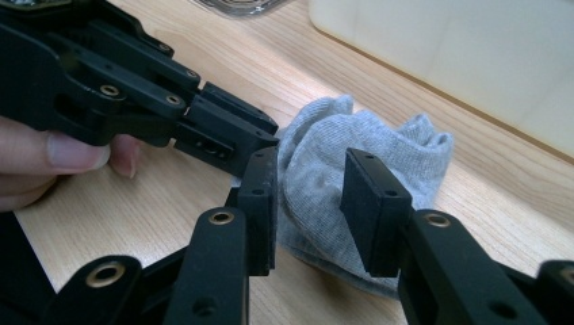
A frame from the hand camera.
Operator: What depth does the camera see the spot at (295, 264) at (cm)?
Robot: About 13.2 cm.
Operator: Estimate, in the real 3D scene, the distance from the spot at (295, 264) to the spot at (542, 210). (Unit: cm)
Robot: Looks like 12.3 cm.
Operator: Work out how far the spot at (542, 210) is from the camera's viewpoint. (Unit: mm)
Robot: The camera is 142 mm from the spot at (542, 210).
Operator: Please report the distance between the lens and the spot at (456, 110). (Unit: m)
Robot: Somewhere near 0.180 m.
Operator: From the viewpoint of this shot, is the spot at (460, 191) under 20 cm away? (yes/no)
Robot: yes
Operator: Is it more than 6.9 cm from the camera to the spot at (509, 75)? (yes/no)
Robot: yes
